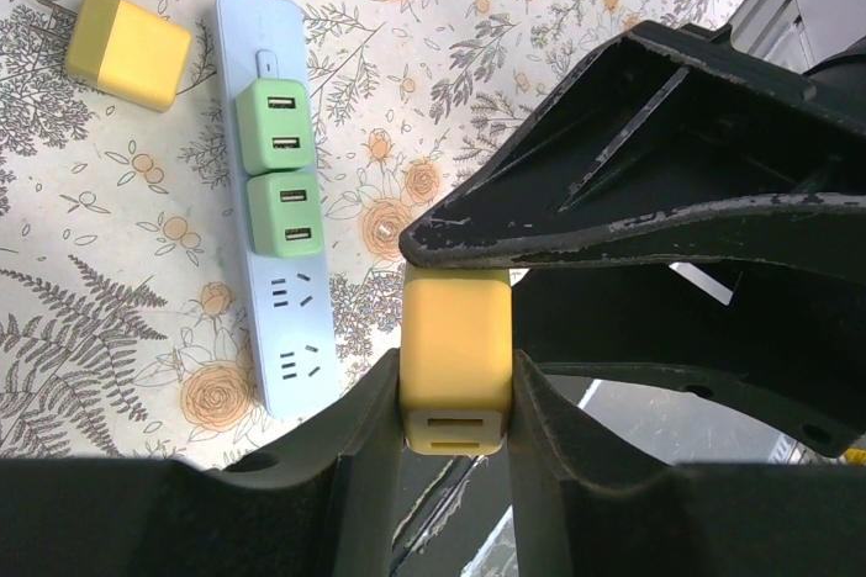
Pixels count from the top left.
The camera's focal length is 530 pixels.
**For a robot that picked up the yellow plug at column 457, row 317, which way would it carry it to reach the pale blue power strip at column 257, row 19, left or right in the frame?**
left

**Which is true of the pale blue power strip compared with the yellow plug: it is farther from the camera, or it is closer to the camera?**
farther

**Considering only the vertical axis of the image, is the pale blue power strip down or up from the yellow plug?**
up

